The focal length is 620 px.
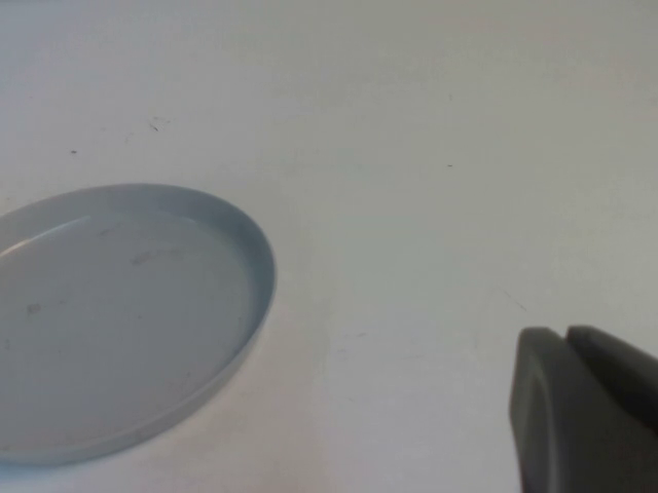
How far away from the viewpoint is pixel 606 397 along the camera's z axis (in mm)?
89

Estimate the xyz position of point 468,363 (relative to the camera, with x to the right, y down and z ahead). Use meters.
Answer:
(0.067, 0.050, 0.280)

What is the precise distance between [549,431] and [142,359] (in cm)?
23.5

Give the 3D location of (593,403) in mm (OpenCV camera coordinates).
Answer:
(38, 21, 88)

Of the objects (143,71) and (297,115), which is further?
(143,71)

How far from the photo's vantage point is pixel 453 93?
476 mm

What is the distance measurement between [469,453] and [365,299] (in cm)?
9.4

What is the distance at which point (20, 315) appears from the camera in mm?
312

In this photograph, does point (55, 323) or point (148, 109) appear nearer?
point (55, 323)

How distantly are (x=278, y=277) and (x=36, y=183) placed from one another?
18.3 centimetres

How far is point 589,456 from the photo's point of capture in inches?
2.91

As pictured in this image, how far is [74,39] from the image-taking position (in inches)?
22.52

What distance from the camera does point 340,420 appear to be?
25.9 cm

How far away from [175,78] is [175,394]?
31.9cm

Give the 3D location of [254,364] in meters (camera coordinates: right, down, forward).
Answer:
(-0.030, 0.051, 0.283)

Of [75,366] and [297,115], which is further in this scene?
[297,115]

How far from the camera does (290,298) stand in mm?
314

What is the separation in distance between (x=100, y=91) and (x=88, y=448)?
333mm

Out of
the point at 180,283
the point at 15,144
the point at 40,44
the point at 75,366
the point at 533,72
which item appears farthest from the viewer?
the point at 40,44

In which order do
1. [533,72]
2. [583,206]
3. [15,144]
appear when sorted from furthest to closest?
1. [533,72]
2. [15,144]
3. [583,206]

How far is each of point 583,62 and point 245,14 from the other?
31.5 centimetres

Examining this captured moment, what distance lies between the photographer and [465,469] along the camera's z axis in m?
0.241

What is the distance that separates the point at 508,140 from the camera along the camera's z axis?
422 millimetres
